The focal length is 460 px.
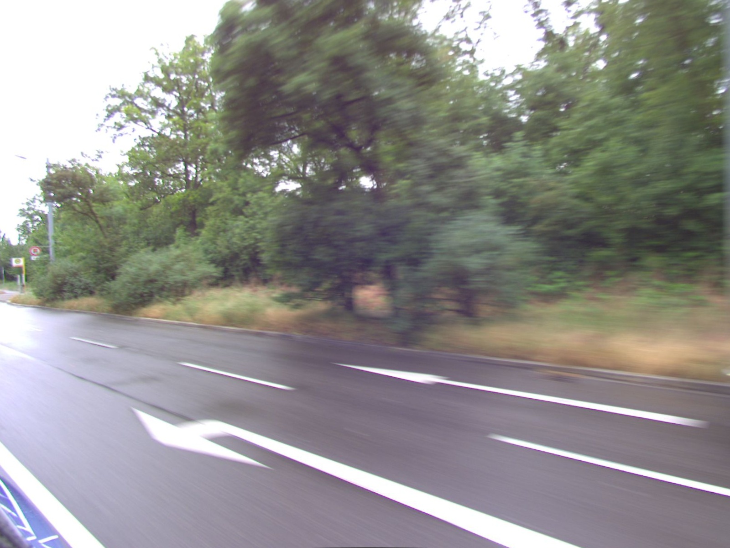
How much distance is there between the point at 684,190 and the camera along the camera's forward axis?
39.3ft

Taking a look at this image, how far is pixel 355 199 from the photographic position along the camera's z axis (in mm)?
9715

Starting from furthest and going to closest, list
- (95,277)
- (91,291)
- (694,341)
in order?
(91,291), (95,277), (694,341)

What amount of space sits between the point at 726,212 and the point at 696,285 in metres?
2.62

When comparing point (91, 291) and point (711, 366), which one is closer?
point (711, 366)

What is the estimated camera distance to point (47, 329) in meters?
15.1

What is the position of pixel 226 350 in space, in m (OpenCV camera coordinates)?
(-3.94, 2.13, 13.06)

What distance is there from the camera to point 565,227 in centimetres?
1411

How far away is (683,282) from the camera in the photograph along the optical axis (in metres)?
11.8

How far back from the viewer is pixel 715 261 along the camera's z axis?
11567mm

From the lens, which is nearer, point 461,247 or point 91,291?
point 461,247

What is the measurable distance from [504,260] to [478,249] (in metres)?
0.63

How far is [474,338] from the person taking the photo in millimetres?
8050

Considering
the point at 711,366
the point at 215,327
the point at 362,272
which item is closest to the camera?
the point at 711,366

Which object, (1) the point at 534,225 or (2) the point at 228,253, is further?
(2) the point at 228,253

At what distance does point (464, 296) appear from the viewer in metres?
9.16

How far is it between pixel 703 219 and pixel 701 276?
59.1 inches

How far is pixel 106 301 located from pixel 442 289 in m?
19.0

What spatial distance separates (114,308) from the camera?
1901 cm

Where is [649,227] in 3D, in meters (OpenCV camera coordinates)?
(7.66, -1.23, 12.09)

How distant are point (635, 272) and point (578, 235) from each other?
2.05 metres

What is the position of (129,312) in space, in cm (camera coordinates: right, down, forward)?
(-940, 150, 1835)

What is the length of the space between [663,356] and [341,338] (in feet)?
19.8
